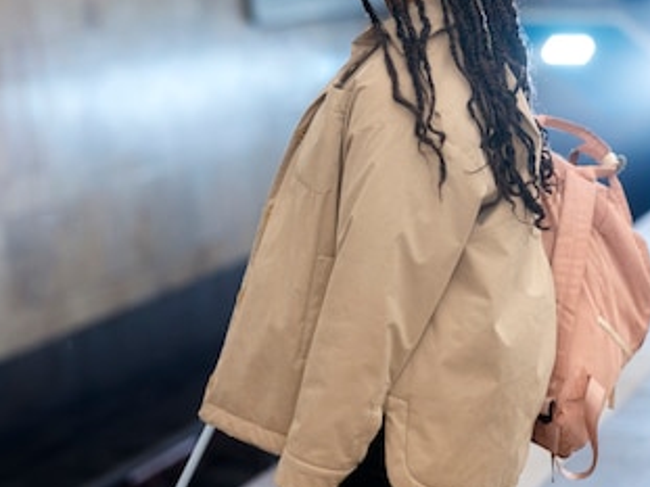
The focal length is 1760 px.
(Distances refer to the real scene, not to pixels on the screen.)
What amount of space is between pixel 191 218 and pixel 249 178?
94 cm

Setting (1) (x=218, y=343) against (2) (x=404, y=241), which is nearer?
(2) (x=404, y=241)

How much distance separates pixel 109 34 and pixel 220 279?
221cm

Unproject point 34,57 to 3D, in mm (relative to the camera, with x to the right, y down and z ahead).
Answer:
(-1667, -1066, 10001)

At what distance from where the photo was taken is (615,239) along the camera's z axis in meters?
2.61

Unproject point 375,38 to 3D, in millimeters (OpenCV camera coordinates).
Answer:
(68, -275, 2355)

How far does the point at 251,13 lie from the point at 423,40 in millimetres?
10283

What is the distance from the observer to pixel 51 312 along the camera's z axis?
10.2 meters

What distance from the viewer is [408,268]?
2.26 metres

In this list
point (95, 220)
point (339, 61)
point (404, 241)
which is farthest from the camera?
point (339, 61)

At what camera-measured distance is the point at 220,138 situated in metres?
12.1

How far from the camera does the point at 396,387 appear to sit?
2.34 meters

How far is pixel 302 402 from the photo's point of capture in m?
2.31

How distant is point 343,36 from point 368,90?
1181 centimetres

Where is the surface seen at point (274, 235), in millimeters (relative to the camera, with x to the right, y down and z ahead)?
(-67, -11, 2356)

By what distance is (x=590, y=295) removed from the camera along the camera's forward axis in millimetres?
2529

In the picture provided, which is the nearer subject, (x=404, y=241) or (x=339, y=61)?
(x=404, y=241)

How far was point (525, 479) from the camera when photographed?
15.2ft

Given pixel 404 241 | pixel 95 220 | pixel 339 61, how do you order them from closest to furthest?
pixel 404 241 → pixel 95 220 → pixel 339 61

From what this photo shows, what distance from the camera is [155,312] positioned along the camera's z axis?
1131cm

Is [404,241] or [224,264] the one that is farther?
[224,264]

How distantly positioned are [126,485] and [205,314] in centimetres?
345

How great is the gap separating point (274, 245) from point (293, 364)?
0.53ft
